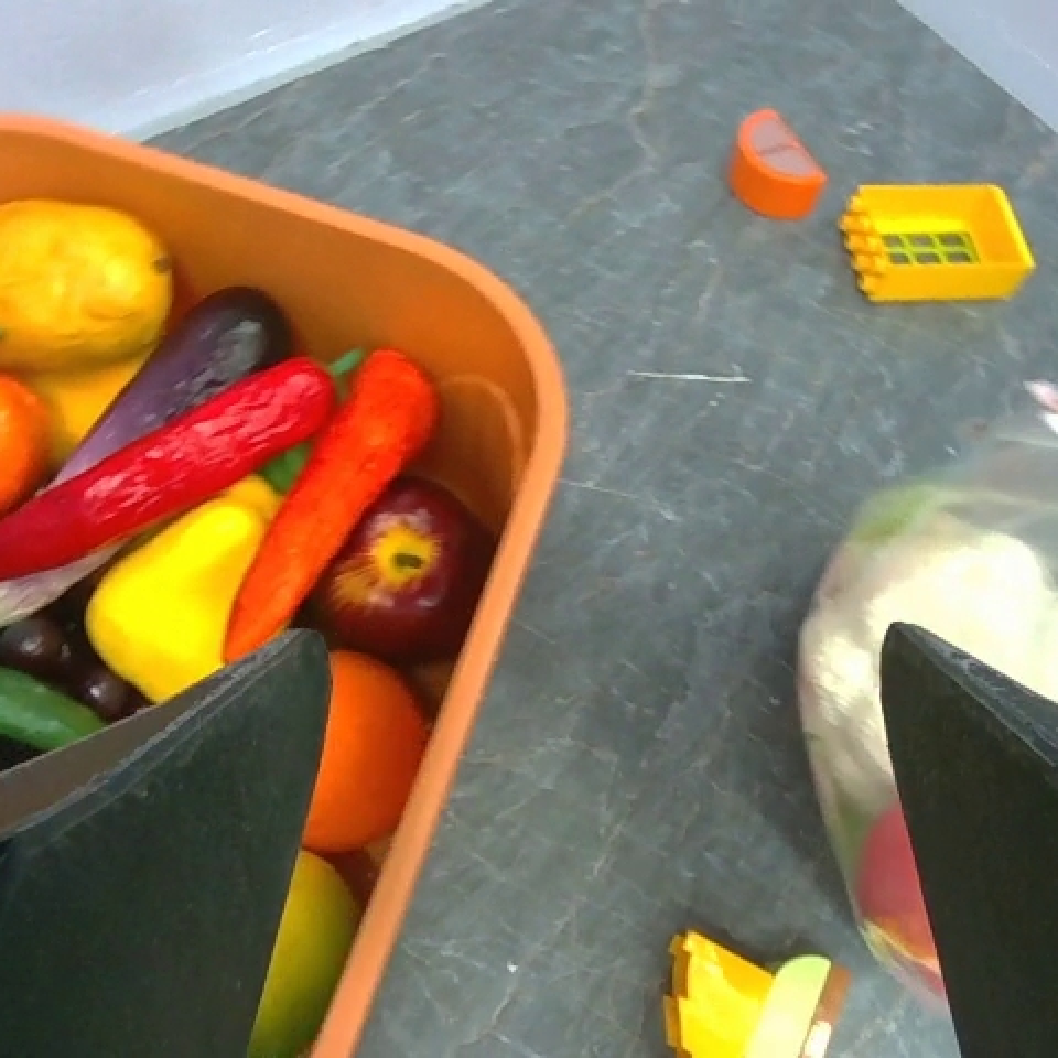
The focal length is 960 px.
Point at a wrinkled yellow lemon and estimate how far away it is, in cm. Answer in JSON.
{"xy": [51, 270], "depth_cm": 32.8}
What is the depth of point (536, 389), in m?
0.318
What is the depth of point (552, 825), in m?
0.421
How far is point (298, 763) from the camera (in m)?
0.134
